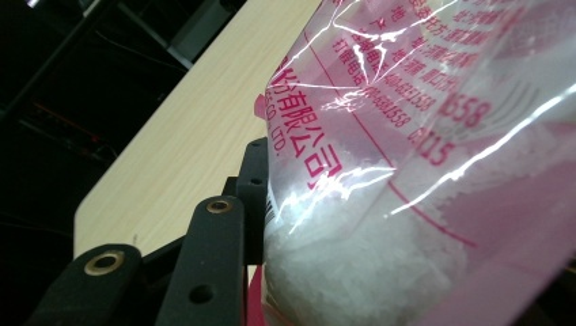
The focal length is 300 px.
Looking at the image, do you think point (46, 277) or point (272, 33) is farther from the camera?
point (46, 277)

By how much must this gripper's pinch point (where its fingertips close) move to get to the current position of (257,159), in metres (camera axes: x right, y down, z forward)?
(-0.020, -0.003, -0.008)

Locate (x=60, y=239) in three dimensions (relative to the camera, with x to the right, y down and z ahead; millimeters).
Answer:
(-927, 312, 1192)

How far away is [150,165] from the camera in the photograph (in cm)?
40.9

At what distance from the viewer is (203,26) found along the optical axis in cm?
155.3

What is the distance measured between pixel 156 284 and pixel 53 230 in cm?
150.0

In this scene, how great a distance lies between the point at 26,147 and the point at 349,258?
1.584 m

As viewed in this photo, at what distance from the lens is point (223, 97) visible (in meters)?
0.380

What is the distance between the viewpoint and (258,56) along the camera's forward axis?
377 millimetres

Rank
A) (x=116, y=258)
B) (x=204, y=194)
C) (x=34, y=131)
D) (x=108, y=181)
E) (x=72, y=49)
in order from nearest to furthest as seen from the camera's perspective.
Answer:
(x=116, y=258) < (x=204, y=194) < (x=108, y=181) < (x=72, y=49) < (x=34, y=131)

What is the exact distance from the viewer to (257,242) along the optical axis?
0.282 ft

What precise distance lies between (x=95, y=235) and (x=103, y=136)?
1430 mm

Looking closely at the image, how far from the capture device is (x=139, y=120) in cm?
166.7

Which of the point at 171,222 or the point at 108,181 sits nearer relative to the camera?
the point at 171,222

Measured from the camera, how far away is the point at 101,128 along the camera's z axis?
1585 mm

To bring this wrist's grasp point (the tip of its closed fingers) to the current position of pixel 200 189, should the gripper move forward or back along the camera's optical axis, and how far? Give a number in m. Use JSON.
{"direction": "forward", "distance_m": 0.198}

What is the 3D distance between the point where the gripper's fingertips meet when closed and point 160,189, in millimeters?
299

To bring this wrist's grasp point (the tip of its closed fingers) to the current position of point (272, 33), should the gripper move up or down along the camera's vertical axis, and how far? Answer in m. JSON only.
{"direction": "up", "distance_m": 0.173}

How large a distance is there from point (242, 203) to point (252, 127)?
0.228 metres

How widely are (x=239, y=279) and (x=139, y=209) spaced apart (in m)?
0.359

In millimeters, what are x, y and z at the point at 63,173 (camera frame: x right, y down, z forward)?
(-998, 44, 1299)

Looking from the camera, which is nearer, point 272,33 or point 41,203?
point 272,33

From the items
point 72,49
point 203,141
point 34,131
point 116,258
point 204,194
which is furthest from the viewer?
point 34,131

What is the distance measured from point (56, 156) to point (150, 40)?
702 millimetres

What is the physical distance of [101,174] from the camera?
1.385m

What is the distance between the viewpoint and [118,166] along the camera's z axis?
475 mm

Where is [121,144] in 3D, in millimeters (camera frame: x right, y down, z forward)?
(-948, -106, 1673)
